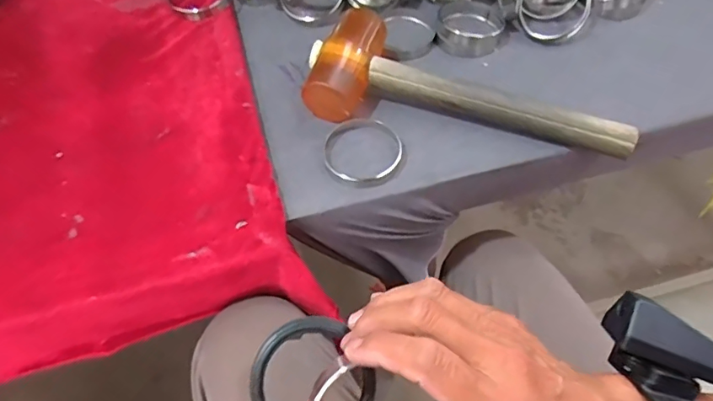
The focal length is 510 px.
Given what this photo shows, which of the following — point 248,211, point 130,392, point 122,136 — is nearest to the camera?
point 248,211

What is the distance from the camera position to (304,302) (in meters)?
0.444

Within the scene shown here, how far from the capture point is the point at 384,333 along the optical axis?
0.250 m

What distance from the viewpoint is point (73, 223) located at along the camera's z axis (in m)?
0.420

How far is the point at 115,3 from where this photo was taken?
0.571 meters

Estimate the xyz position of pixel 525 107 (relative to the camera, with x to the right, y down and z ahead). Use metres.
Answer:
(0.150, -0.083, 0.450)

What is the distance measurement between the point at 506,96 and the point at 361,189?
154 millimetres

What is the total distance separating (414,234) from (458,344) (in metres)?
0.249

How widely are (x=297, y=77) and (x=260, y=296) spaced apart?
22.7 cm

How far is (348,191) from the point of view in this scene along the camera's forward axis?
445mm

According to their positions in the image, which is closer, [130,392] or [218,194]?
[218,194]

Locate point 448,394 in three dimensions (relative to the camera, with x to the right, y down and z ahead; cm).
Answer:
(4.2, 8.8, 23.0)

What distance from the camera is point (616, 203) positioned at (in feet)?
4.028

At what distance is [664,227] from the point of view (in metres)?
1.216

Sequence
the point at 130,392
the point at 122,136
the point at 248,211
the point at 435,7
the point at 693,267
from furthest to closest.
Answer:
the point at 693,267, the point at 130,392, the point at 435,7, the point at 122,136, the point at 248,211

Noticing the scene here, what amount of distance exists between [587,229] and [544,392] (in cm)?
111.5

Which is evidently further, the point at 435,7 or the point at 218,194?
the point at 435,7

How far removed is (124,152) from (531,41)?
42.5 cm

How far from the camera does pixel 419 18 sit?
564 mm

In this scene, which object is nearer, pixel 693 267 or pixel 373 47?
pixel 373 47

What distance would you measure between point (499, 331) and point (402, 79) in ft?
0.893

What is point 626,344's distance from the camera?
0.282 m

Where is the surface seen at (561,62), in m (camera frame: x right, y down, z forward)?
(0.224, -0.150, 0.553)
